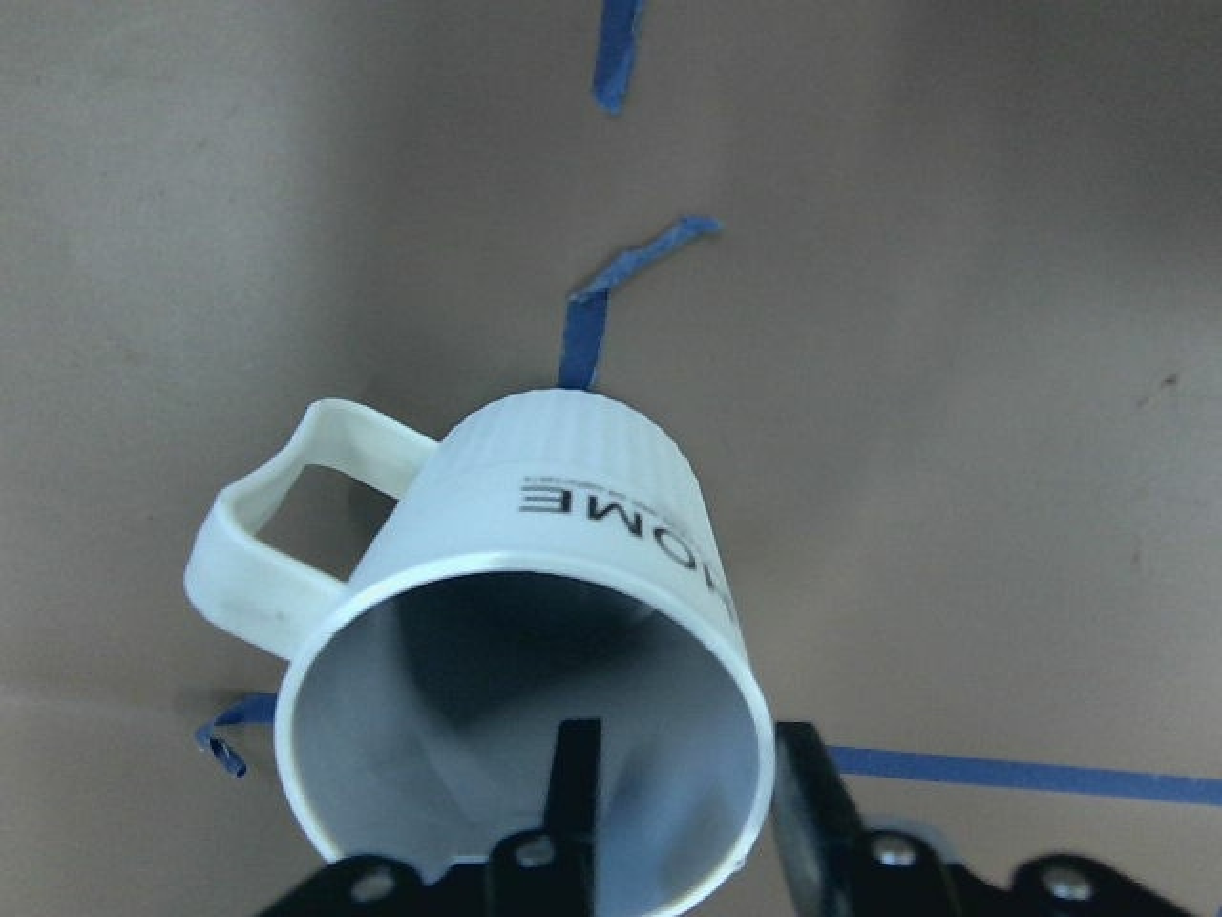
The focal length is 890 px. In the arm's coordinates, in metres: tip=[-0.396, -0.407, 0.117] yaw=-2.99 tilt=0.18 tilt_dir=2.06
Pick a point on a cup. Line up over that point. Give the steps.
Cup: at (537, 587)
Spot straight below the gripper: (631, 531)
Error right in the picture: about -0.030 m
Error up in the picture: about -0.010 m
Picture right, in the arm's axes = (cos(yaw), sin(yaw)) = (cos(-2.99), sin(-2.99)) = (-0.989, -0.151)
Picture up, in the arm's axes = (-sin(yaw), cos(yaw)) = (0.151, -0.989)
Move = error right * picture right + error up * picture up = -0.030 * (-0.989, -0.151) + (-0.010) * (0.151, -0.989) = (0.028, 0.014) m
New position = tip + move = (-0.396, -0.407) + (0.028, 0.014) = (-0.368, -0.393) m
Length of the move = sqrt(0.028^2 + 0.014^2) = 0.031 m
Lined up before moving (within 0.02 m)? 0.031 >= 0.02, so no
